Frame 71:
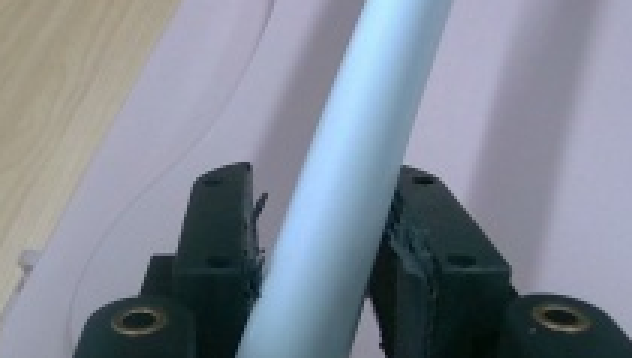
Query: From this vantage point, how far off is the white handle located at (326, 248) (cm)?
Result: Along the camera's viewing axis, the white handle located at (326, 248) is 9.1 centimeters out.
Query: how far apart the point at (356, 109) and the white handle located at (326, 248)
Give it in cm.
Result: Measured in 3D, the distance from the point at (356, 109) to the white handle located at (326, 248) is 2.2 centimeters.
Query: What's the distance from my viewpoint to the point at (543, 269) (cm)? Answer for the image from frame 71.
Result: The point at (543, 269) sits 17.7 centimeters from the camera.
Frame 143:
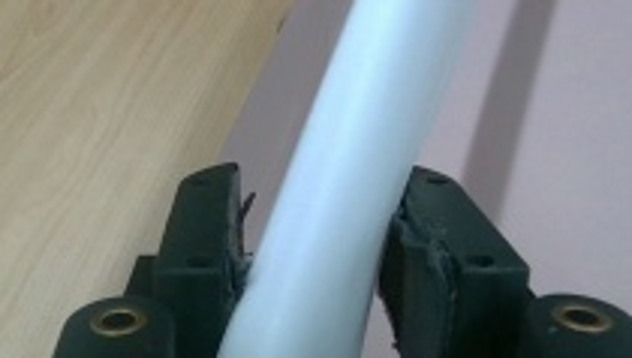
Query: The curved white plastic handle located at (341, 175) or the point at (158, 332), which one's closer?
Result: The nearer to the camera, of the point at (158, 332) and the curved white plastic handle located at (341, 175), is the point at (158, 332).
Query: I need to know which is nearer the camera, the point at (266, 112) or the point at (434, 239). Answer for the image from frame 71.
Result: Comparing the point at (266, 112) and the point at (434, 239), the smaller distance from the camera belongs to the point at (434, 239).
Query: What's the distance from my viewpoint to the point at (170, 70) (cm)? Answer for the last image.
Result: The z-distance from the camera to the point at (170, 70) is 39.9 centimeters.
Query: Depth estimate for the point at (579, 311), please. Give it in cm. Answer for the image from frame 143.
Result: In camera coordinates, the point at (579, 311) has a depth of 8.1 centimeters.
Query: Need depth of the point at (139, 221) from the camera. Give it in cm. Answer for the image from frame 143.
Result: In camera coordinates, the point at (139, 221) has a depth of 34.6 centimeters.
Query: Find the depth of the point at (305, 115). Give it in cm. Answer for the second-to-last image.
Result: From the look of it, the point at (305, 115) is 20.2 centimeters from the camera.
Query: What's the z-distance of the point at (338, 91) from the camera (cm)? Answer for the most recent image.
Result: The distance from the camera to the point at (338, 91) is 10.2 centimeters.
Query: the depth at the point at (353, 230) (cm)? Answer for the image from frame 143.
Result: From the lens, the point at (353, 230) is about 9.6 centimeters away.
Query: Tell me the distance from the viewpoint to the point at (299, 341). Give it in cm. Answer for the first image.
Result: From the look of it, the point at (299, 341) is 8.5 centimeters from the camera.
